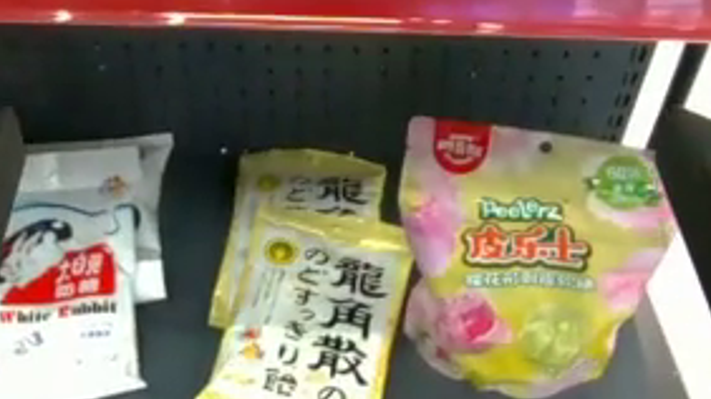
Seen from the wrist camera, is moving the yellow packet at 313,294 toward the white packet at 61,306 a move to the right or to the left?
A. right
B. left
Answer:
B.
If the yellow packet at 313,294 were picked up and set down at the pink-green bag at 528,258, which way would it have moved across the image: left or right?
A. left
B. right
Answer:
B.
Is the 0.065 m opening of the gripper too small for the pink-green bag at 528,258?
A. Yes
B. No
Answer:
A.
